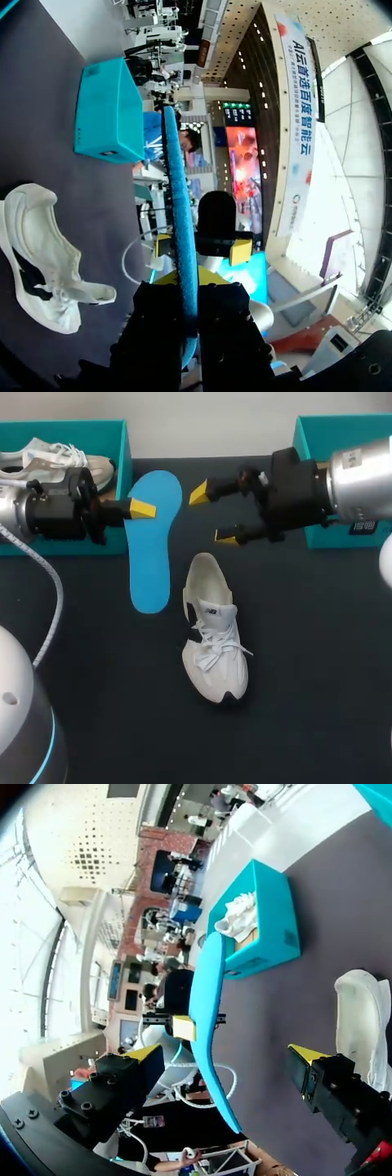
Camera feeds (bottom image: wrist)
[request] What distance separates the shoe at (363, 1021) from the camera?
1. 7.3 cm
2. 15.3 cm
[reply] 2
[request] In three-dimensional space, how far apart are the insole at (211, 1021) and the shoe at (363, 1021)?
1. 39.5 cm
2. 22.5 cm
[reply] 2
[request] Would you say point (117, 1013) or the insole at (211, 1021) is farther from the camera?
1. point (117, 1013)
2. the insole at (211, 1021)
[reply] 1
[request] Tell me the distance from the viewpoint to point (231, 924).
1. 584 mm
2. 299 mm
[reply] 1
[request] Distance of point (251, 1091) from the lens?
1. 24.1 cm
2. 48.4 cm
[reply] 2
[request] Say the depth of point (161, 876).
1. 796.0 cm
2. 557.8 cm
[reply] 2
